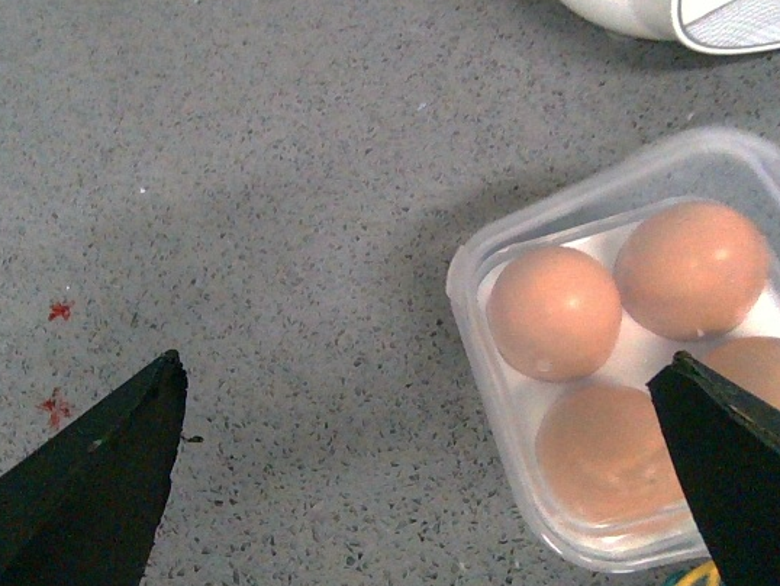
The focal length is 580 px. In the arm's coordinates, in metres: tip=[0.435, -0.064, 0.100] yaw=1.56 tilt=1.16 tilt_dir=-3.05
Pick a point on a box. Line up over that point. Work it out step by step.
Box: at (483, 329)
Going straight down, the gripper lands at: (465, 518)
Gap right in the image ~ 0.013 m
Gap up in the image ~ 0.050 m
Image right, in the arm's axes = (cos(yaw), sin(yaw)) = (cos(1.56), sin(1.56)) = (0.011, 1.000)
Image up, in the arm's axes = (-sin(yaw), cos(yaw)) = (-1.000, 0.011)
Move = gap right * image right + gap up * image up = 0.013 * (0.011, 1.000) + 0.050 * (-1.000, 0.011) = (-0.050, 0.014) m
Target = tip + move = (0.435, -0.064) + (-0.050, 0.014) = (0.385, -0.050) m
Length of the move = sqrt((-0.050)**2 + 0.014**2) = 0.052 m
Lined up before the move (within 0.02 m)? 0.052 >= 0.02, so no
